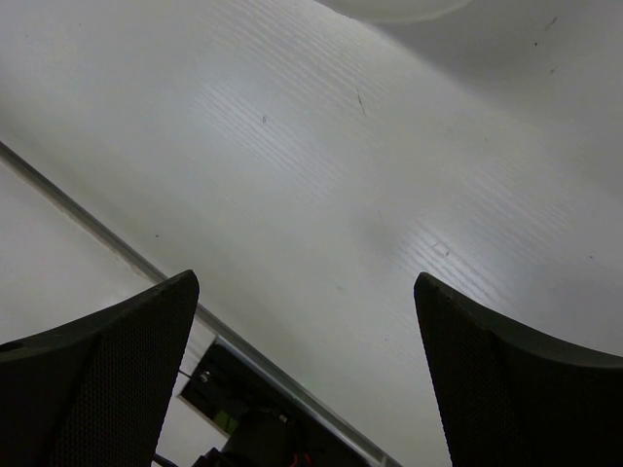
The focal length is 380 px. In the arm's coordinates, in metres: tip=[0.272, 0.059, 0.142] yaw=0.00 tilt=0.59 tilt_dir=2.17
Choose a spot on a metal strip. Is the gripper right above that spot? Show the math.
Metal strip: pixel (237, 344)
Going straight down, the gripper lands at: (379, 189)
Gap right in the image: about -0.133 m
Gap up in the image: about -0.175 m
Image right, in the arm's axes = (cos(yaw), sin(yaw)) = (cos(0.00), sin(0.00)) = (1.000, 0.000)
Image up, in the arm's axes = (-sin(yaw), cos(yaw)) = (0.000, 1.000)
Move = gap right * image right + gap up * image up = -0.133 * (1.000, 0.000) + (-0.175) * (0.000, 1.000) = (-0.133, -0.175) m
New position = tip + move = (0.272, 0.059) + (-0.133, -0.175) = (0.139, -0.116) m
Length of the move = sqrt((-0.133)^2 + (-0.175)^2) = 0.220 m
Lined up (within 0.02 m)? 0.220 >= 0.02, so no
